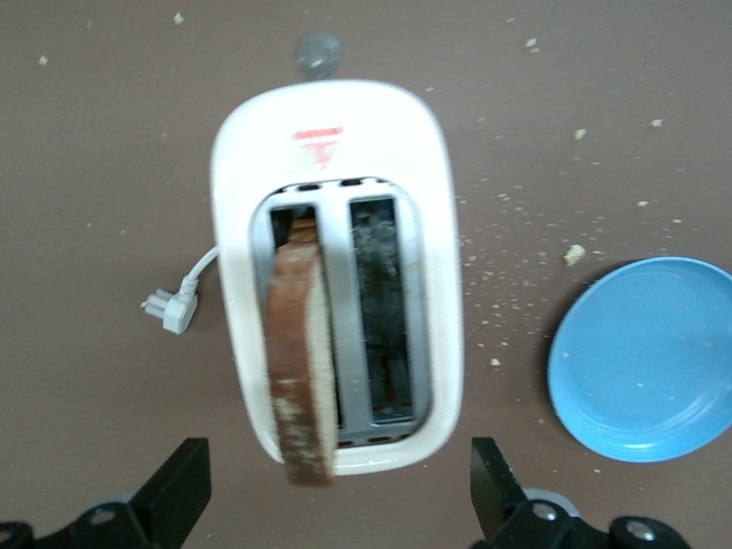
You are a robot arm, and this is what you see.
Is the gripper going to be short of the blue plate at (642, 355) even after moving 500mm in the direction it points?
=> Nope
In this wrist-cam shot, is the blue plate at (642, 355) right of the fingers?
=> Yep
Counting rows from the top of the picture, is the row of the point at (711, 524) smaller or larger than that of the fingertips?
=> Larger
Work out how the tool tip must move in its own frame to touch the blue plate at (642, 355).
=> 269mm right, 32mm down and 252mm forward
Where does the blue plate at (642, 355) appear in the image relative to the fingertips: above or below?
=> Above
